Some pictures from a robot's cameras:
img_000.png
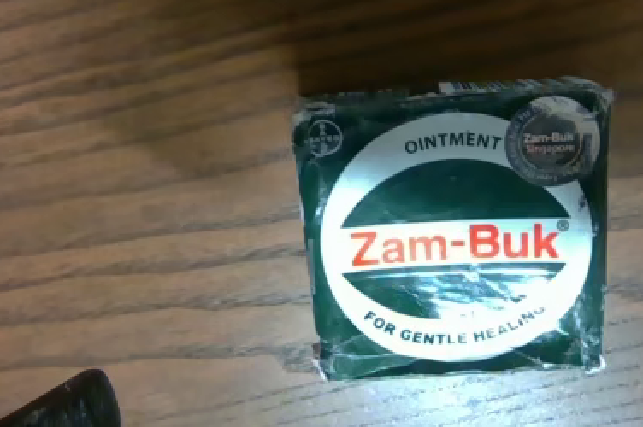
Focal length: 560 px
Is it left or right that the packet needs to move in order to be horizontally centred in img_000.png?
left

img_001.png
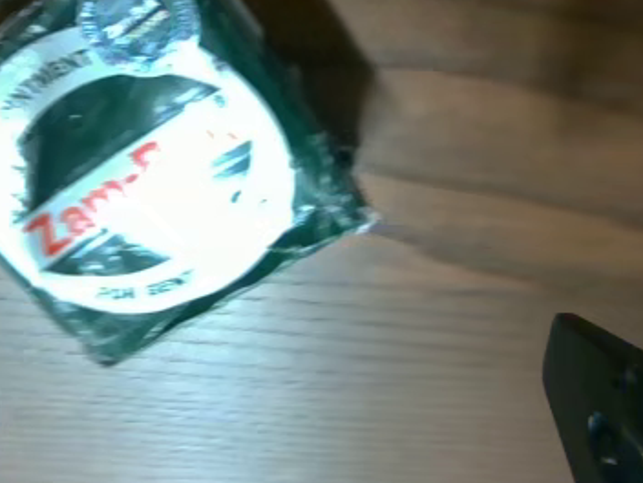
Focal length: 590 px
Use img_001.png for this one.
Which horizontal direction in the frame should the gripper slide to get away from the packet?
right

